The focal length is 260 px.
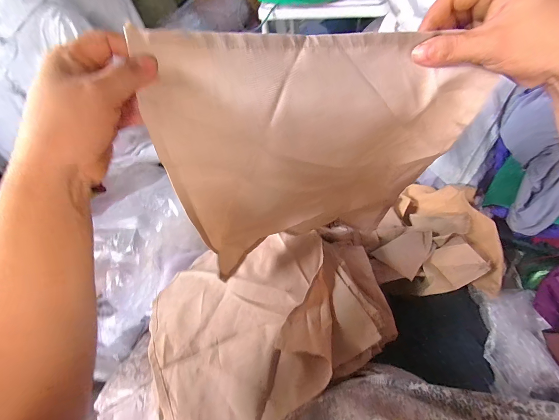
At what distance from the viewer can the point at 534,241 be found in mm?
519

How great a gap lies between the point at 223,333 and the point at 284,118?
33.4 centimetres

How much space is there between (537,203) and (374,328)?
363mm

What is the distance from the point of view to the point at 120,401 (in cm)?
44.6

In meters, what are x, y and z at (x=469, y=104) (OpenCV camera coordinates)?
(0.187, -0.104, 0.259)

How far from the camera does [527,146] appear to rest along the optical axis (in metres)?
0.466

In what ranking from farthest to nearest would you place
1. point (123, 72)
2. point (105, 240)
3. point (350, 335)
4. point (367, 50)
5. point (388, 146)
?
point (105, 240)
point (350, 335)
point (388, 146)
point (367, 50)
point (123, 72)

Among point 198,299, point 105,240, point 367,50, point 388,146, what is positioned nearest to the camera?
point 367,50

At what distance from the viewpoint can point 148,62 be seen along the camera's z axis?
22.2 centimetres

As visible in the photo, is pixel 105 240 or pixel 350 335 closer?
pixel 350 335

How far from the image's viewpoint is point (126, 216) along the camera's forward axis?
570mm

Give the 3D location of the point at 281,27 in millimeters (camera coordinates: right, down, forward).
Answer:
(8, -806, 1158)

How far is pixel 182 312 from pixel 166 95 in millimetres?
343

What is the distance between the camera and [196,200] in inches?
12.64

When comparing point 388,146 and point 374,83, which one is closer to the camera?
point 374,83

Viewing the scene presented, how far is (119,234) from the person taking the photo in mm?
565

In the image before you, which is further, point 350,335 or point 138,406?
point 138,406

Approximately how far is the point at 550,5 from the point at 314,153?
0.198m

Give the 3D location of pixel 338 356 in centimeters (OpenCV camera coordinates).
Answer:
(8.5, 21.1, 37.9)

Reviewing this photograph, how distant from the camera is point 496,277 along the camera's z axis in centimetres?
49.5

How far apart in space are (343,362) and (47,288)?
353mm

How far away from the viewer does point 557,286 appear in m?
0.454

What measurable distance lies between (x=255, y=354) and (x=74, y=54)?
0.395m
